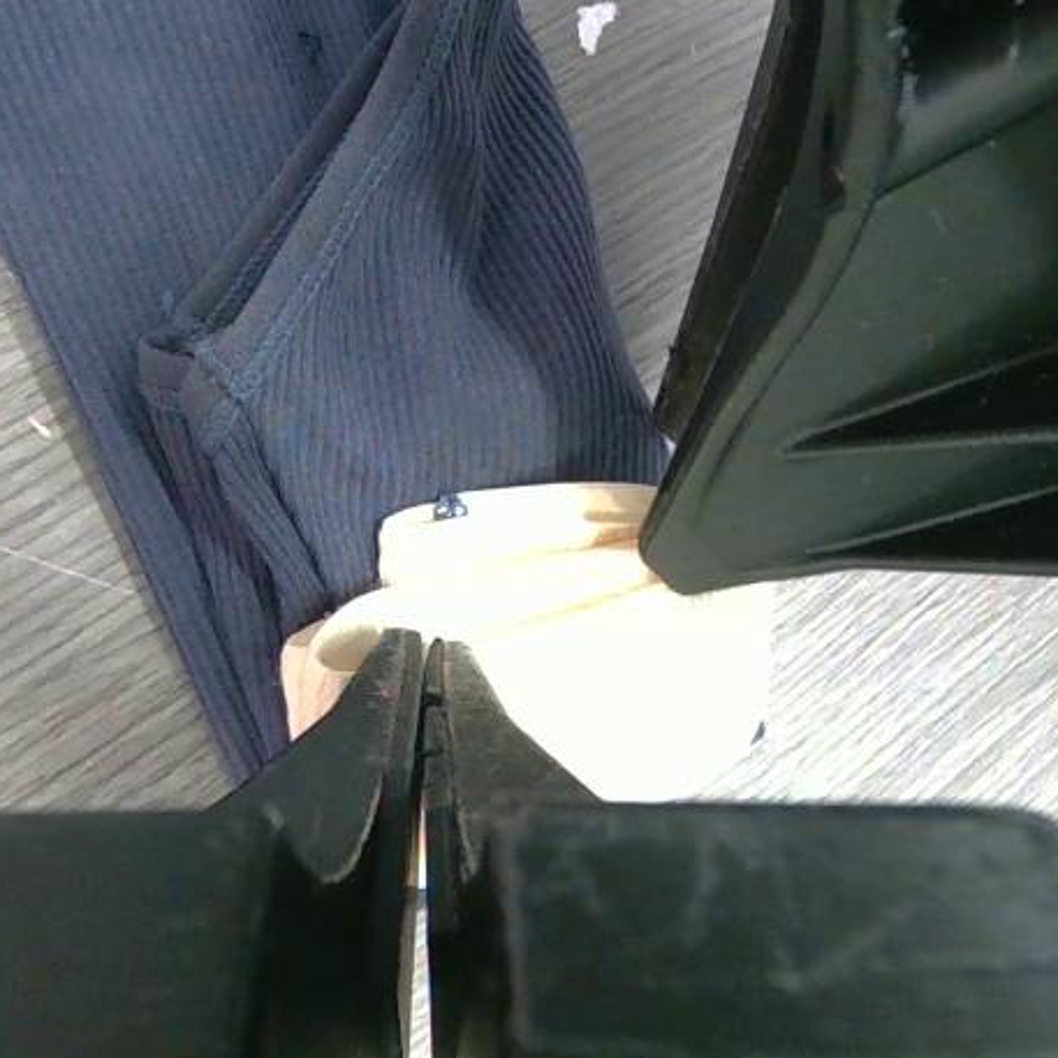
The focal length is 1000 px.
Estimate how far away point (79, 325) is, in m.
0.145
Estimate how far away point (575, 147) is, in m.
0.159
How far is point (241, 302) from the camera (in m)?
0.147
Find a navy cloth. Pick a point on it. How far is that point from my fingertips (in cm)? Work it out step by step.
Where the fingertips would meet: pixel (418, 663), depth ≈ 14.9 cm
Navy cloth: pixel (267, 153), depth ≈ 15.2 cm
Forward = object depth - fingertip depth = 15.2 - 14.9 = 0.3 cm
Right of the fingertips ≈ -2.3 cm
Down from the fingertips ≈ -7.7 cm
Total distance = √(forward² + right² + down²) = √(0.3² + (-2.3)² + (-7.7)²) = 8.0 cm
